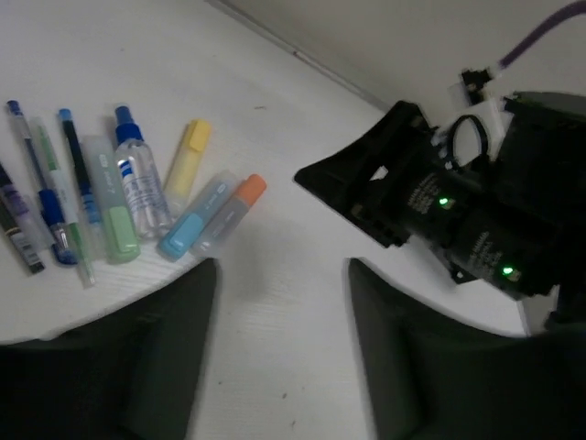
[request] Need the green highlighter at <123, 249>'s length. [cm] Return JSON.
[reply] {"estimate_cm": 11.8}
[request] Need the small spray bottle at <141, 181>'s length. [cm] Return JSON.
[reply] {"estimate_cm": 12.9}
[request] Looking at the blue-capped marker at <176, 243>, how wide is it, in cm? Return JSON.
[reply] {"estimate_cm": 2.5}
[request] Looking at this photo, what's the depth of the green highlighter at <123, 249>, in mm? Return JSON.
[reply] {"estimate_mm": 296}
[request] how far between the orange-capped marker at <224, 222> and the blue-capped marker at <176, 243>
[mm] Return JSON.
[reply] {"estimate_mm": 68}
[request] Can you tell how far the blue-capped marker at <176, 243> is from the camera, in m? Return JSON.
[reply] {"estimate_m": 0.326}
